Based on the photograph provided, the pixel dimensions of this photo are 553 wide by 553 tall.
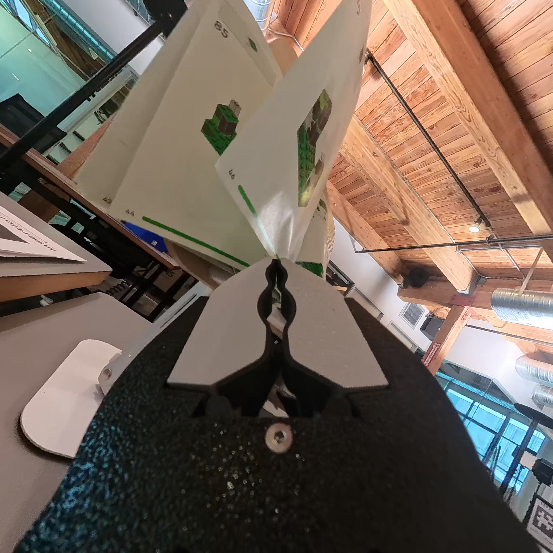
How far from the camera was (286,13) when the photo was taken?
2414 mm

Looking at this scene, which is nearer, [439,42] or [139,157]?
[139,157]

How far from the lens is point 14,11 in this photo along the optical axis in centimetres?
337.7

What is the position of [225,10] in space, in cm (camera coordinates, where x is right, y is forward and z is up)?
(-3.5, 15.7, 18.0)

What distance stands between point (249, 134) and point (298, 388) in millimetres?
109

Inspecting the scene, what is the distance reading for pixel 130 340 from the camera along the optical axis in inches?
14.09

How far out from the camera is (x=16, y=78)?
11.112ft

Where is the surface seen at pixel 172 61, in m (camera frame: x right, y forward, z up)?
(-0.062, 0.138, 0.128)

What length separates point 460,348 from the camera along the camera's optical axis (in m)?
4.43

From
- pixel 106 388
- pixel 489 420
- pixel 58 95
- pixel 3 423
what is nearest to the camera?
pixel 3 423

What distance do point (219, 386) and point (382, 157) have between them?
11.875 ft

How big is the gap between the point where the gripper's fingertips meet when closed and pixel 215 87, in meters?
0.12

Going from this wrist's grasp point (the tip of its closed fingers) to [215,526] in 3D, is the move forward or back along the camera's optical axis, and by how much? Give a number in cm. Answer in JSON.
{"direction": "back", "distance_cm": 10.5}

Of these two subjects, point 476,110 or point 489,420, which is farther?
point 489,420

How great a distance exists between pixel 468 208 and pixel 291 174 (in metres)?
3.73

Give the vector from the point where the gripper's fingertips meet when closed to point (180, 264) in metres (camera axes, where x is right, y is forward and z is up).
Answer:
(-0.070, 0.023, -0.001)

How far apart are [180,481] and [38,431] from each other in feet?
0.63

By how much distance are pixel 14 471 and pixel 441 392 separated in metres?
0.22

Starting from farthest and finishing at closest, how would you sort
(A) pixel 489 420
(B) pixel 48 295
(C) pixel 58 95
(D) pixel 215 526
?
(A) pixel 489 420
(C) pixel 58 95
(B) pixel 48 295
(D) pixel 215 526

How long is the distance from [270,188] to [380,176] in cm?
343.5

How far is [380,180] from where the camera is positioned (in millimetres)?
3028

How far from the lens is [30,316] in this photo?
0.25m

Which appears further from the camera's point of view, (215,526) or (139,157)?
(139,157)

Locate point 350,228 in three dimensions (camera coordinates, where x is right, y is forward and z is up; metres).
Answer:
(1.388, 4.324, 0.888)

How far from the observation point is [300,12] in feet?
7.62

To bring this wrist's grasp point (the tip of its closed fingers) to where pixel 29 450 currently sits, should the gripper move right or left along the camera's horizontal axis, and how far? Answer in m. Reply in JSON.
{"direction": "left", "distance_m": 0.157}

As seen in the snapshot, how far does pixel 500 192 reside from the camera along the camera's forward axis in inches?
98.54
